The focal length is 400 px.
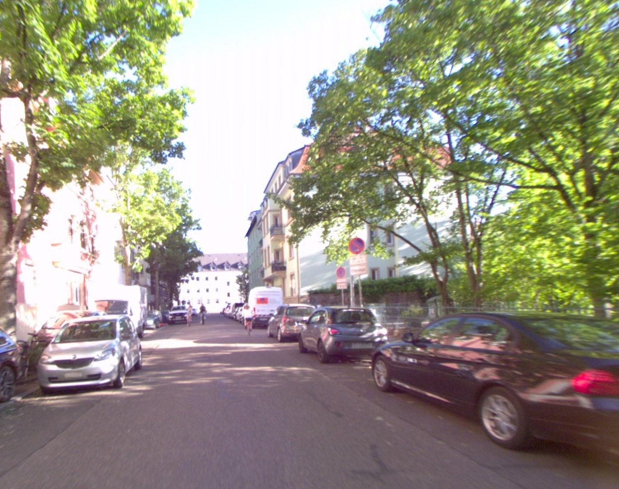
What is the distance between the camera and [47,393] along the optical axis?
20.4 feet

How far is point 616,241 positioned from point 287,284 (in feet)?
98.2

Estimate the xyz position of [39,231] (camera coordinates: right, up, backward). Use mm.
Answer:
(-6938, 438, -9306)

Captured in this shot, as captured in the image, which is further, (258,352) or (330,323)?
(258,352)

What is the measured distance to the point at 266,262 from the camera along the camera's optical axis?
43197mm

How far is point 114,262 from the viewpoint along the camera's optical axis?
2779cm

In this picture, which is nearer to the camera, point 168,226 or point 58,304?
point 58,304

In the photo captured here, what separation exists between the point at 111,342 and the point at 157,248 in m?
32.0

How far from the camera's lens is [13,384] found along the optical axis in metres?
6.22

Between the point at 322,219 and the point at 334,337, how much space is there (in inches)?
269

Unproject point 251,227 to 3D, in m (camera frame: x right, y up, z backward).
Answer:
(-9.03, 2.57, -59.99)

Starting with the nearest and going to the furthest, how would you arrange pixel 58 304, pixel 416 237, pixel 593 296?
pixel 593 296, pixel 58 304, pixel 416 237

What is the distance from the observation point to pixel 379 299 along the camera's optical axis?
97.0 ft

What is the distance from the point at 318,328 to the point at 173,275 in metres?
45.8

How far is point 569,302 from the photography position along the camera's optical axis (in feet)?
43.2

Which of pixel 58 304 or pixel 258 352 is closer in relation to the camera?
pixel 258 352

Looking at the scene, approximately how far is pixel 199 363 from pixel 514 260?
8238mm

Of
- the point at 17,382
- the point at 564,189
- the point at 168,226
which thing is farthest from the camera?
the point at 168,226

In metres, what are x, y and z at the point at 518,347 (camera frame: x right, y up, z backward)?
(2.08, -1.10, -4.62)

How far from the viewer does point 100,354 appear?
6951 mm

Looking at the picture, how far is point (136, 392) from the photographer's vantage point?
7251 mm

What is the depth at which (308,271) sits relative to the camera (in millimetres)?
32190

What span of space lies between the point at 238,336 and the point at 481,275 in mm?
11208
